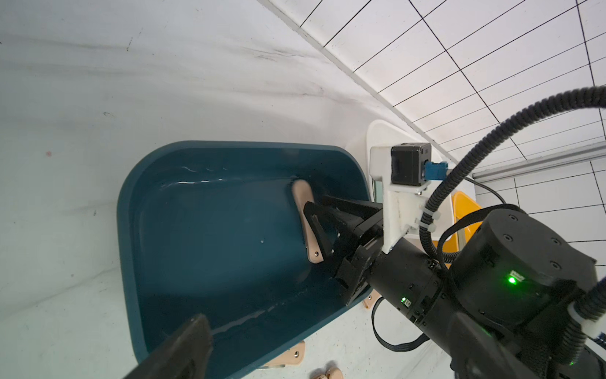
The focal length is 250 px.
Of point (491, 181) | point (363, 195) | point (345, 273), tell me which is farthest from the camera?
point (491, 181)

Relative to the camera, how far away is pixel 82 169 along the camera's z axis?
0.205 meters

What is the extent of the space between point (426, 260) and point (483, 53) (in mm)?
400

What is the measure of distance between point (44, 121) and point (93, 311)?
0.135 meters

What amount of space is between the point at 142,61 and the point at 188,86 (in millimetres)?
41

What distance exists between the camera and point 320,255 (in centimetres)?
30.4

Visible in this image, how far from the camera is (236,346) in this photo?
21.8 centimetres

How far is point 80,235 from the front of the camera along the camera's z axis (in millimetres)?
197

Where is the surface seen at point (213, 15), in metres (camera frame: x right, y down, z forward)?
(-0.105, -0.192, 0.299)

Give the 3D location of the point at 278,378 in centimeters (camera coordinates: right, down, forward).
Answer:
(-2.5, 18.3, 26.2)

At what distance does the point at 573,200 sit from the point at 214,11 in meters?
0.909

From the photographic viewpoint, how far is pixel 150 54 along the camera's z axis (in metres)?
0.250

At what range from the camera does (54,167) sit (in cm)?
19.6

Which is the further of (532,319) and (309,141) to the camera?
(309,141)

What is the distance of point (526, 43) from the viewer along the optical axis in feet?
1.245

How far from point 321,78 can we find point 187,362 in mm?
386

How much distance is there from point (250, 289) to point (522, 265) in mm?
225

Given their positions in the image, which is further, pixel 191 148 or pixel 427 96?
pixel 427 96

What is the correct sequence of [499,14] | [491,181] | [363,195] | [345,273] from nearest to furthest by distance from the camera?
[345,273] < [363,195] < [499,14] < [491,181]

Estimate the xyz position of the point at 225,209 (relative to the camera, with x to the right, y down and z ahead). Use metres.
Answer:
(-0.077, 0.019, 0.258)

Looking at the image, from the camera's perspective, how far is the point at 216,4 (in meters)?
0.305

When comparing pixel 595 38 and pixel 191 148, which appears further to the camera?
pixel 595 38

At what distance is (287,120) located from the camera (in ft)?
1.106
